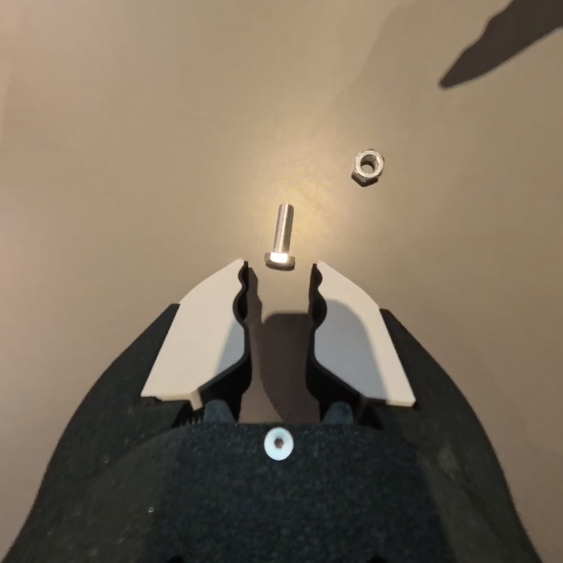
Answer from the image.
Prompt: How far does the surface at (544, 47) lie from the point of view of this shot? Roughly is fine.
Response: 5 inches

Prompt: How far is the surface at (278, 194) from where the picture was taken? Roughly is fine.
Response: 6 inches

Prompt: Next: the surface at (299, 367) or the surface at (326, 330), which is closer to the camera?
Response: the surface at (326, 330)

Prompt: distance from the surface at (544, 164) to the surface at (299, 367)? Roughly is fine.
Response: 8 inches

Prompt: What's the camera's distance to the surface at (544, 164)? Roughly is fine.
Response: 6 inches

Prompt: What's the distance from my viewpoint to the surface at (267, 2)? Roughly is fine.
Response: 6 inches

